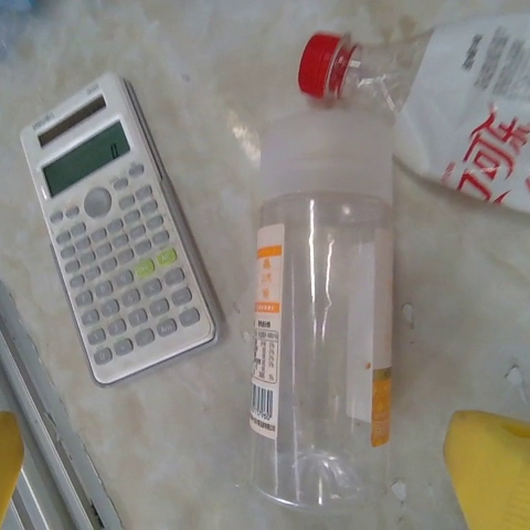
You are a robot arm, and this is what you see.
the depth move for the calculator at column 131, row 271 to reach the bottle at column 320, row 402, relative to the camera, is closer
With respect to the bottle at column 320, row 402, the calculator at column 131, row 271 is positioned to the left in the frame.
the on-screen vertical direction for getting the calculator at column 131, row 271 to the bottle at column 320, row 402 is down
